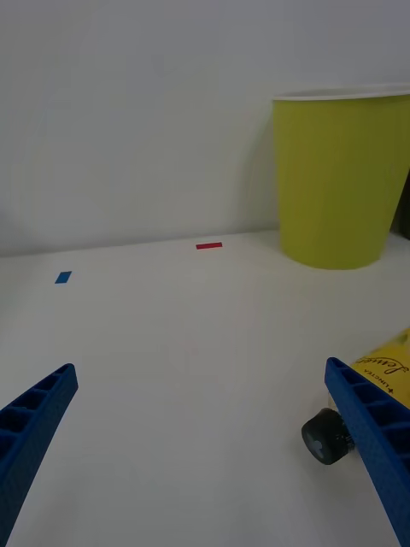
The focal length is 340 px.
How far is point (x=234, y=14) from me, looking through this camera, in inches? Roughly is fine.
18
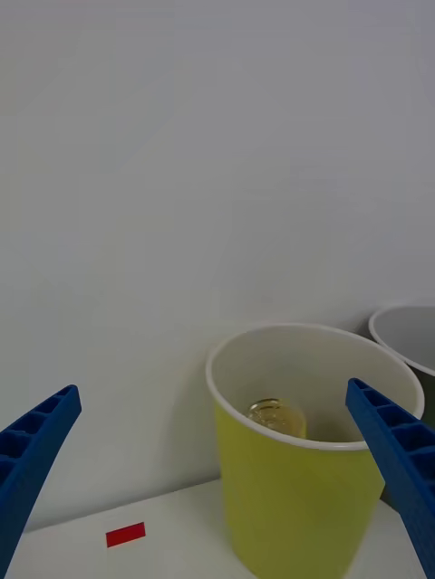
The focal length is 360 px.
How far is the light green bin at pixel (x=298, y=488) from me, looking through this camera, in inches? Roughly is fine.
12
